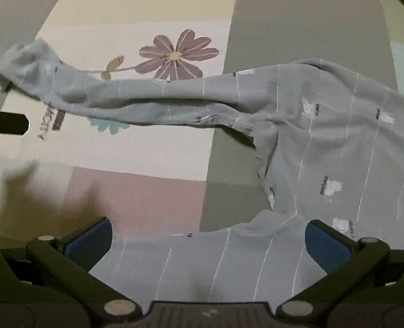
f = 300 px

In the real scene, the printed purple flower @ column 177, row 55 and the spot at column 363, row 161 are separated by 268 millimeters, point to point.
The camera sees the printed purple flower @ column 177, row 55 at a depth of 382 millimeters.
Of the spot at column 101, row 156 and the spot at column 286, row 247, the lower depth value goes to the spot at column 286, row 247.
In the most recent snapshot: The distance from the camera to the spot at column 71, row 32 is 427 millimeters.
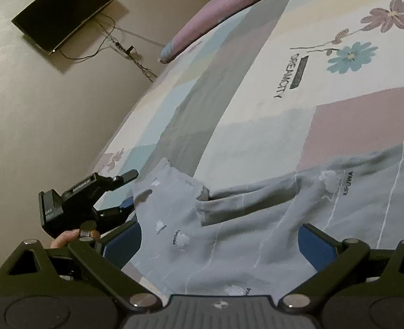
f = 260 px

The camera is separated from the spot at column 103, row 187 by 399 millimeters.
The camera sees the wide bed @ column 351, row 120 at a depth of 211 millimeters.
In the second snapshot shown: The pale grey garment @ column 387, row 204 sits 138 millimeters from the camera.
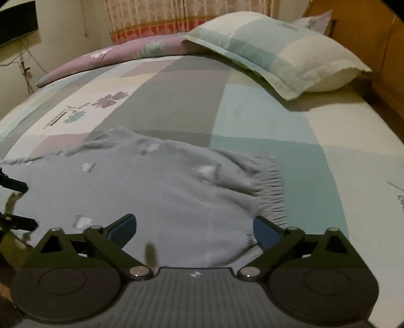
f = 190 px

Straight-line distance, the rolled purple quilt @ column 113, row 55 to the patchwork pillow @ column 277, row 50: 893 millimeters.
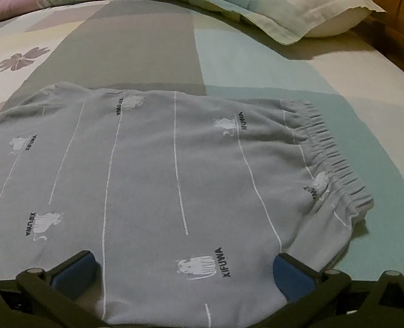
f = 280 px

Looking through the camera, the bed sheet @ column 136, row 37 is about 422 millimeters away.
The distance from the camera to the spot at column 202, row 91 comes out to 282 millimeters.
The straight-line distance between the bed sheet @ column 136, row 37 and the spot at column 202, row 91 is 228 millimeters.
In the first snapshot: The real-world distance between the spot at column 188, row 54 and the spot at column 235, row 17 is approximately 92 millimeters.
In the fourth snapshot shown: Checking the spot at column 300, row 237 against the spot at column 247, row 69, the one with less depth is the spot at column 300, row 237.
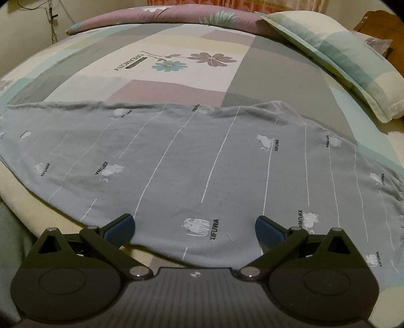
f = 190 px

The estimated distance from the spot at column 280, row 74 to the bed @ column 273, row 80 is 60 millimeters.
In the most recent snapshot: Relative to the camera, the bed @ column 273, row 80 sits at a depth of 324 millimeters.
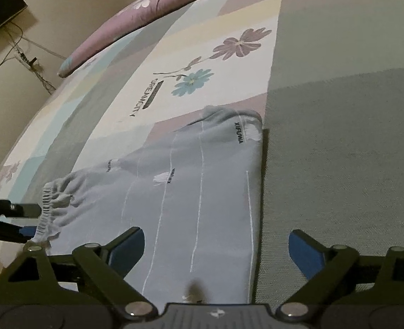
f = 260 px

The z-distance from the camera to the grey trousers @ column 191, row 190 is 242 millimeters.
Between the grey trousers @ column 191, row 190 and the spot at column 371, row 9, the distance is 379 millimeters.
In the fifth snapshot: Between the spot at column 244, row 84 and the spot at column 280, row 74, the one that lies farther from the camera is the spot at column 280, row 74.
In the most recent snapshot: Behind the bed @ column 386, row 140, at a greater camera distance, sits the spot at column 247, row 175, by 52 millimeters.
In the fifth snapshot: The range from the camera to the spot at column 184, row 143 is 193 millimeters.
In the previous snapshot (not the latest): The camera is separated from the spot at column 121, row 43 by 464 millimeters.
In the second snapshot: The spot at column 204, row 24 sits 1064 millimeters from the camera.
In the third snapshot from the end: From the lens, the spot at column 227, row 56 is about 368 millimeters away.
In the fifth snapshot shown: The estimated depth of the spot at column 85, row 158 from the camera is 175 millimeters.
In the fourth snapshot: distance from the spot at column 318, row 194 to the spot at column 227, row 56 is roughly 268 millimeters
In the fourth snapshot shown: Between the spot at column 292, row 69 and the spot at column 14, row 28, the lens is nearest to the spot at column 292, row 69.
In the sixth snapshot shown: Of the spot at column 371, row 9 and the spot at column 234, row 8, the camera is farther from the spot at column 234, row 8.
